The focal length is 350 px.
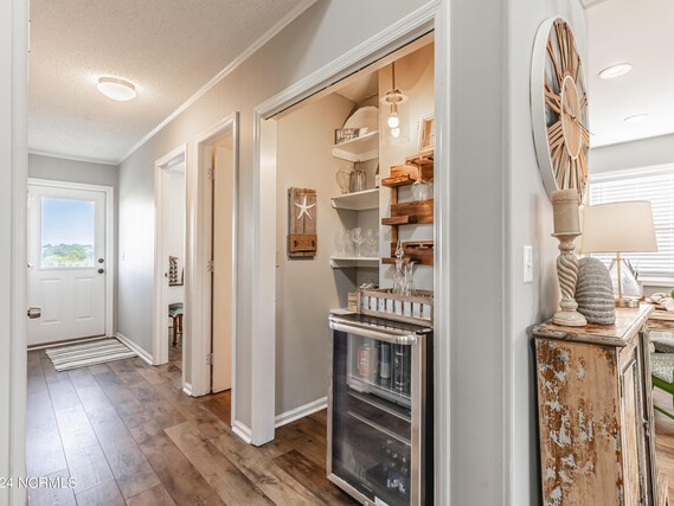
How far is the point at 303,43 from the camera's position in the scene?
1998mm

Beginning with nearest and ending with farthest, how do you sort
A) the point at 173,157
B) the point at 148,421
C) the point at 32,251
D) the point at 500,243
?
the point at 500,243
the point at 148,421
the point at 173,157
the point at 32,251

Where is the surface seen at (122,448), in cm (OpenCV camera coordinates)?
(-136, 125, 226)

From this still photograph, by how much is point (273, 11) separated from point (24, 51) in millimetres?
1610

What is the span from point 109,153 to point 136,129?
48.7 inches

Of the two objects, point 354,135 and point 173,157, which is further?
point 173,157

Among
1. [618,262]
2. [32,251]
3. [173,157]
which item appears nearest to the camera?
[618,262]

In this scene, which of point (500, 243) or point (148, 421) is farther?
point (148, 421)

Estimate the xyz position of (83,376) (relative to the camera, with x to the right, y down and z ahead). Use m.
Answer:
(-2.57, 1.25, 3.63)

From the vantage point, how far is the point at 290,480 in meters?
1.90

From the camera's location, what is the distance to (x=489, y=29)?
1.14m

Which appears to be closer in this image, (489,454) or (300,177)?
(489,454)

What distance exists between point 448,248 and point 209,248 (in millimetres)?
2448

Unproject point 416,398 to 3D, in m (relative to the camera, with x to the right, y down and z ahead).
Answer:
(0.32, 0.59, 1.40)

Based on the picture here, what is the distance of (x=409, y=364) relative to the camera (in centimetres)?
156

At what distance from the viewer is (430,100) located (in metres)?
2.13

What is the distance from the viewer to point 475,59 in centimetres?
118

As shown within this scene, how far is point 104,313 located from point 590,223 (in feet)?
19.6

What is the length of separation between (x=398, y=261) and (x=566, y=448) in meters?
1.10

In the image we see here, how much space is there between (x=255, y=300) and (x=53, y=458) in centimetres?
151

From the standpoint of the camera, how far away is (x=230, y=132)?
2781mm

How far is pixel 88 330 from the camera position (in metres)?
5.11

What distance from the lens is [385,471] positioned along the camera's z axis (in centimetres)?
168
